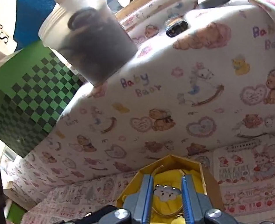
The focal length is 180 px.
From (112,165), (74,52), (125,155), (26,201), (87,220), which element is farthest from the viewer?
(26,201)

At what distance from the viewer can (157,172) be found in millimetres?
204

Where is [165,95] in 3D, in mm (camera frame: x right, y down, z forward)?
(27, -16, 171)

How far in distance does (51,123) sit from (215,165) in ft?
0.78

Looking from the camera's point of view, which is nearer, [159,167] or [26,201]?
[159,167]

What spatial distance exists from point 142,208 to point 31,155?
37.6 cm

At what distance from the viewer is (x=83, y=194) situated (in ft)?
1.09

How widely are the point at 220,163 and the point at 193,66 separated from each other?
0.12 metres

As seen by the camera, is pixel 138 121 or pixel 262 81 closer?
pixel 262 81

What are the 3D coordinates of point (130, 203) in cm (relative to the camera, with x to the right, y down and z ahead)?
(-0.5, 4.9, 8.8)

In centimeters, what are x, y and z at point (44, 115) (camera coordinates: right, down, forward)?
(-14.3, 0.1, 24.5)

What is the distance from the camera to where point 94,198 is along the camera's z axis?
0.974 ft

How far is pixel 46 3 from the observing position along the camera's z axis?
7.54 inches

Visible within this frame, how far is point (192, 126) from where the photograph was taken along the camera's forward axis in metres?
0.20

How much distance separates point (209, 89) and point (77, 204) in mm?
329

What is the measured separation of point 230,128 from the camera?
18.4 cm

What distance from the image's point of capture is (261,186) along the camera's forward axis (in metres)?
0.13

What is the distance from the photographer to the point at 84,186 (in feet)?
1.13

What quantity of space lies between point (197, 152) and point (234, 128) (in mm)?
63

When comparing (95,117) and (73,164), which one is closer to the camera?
(95,117)

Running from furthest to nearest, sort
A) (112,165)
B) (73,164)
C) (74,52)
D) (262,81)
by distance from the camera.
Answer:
(73,164) → (112,165) → (74,52) → (262,81)

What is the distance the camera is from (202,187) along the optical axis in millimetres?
148

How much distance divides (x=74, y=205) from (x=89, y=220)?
20.1 cm
